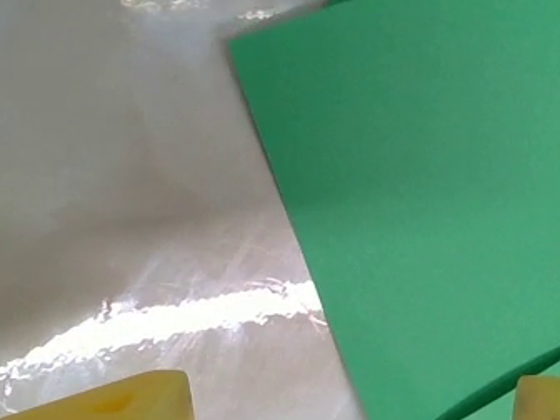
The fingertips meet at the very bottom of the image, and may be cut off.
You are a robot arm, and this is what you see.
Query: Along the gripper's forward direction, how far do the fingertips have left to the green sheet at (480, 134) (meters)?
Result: Still 0.053 m.
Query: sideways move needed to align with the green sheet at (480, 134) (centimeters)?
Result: Probably 2.5 cm to the right.
